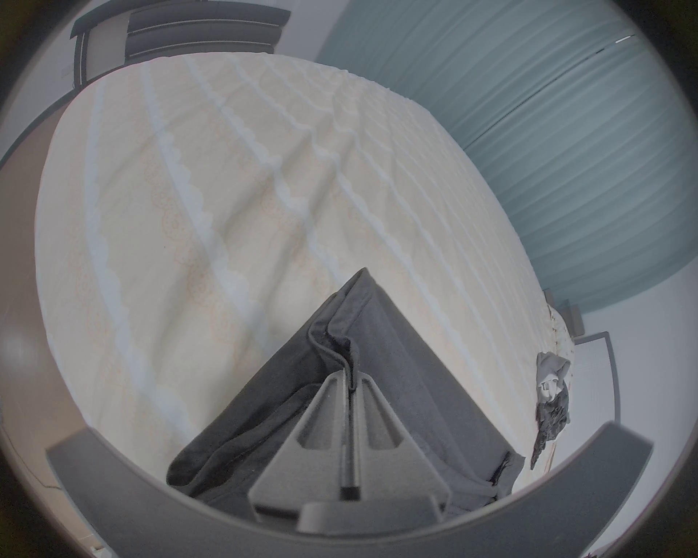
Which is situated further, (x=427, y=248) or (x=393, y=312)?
(x=427, y=248)

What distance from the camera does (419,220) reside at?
252mm

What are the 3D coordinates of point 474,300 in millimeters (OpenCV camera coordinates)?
(205, 34, 269)

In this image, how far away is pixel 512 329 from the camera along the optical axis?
34.3 centimetres

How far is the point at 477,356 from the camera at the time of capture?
0.752 feet

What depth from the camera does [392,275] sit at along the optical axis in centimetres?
18.9

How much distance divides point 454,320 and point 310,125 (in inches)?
12.51

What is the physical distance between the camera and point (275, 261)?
0.428 ft

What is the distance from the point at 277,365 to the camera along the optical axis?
4.15 inches

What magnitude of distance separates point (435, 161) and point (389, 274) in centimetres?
41.3

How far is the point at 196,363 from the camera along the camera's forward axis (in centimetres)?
8.5

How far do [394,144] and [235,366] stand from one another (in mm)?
415

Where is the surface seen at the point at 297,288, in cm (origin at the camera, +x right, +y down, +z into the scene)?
(-3.7, 0.6, 13.6)

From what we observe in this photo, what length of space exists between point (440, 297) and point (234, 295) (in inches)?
8.60

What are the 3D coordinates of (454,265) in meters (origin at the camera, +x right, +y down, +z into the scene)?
(0.166, -0.022, 0.267)

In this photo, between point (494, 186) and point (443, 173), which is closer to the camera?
point (443, 173)

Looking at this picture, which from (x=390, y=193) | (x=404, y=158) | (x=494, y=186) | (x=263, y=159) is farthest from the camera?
(x=494, y=186)

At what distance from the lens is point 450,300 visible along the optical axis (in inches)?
9.11

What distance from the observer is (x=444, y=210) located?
1.029 ft

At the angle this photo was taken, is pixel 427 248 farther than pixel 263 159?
Yes

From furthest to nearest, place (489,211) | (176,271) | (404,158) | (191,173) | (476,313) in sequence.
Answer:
(489,211), (404,158), (476,313), (191,173), (176,271)

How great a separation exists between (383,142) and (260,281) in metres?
0.327

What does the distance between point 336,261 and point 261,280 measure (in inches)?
2.54
